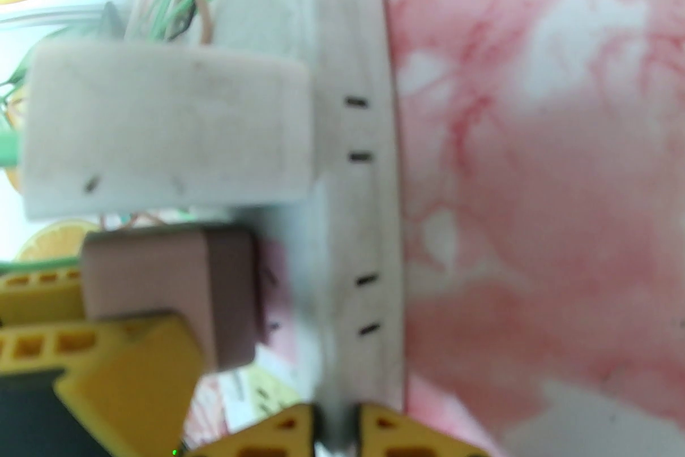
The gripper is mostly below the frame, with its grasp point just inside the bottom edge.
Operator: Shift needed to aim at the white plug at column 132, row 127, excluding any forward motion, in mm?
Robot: 39 mm left / 76 mm up
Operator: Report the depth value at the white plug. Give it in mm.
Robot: 57 mm
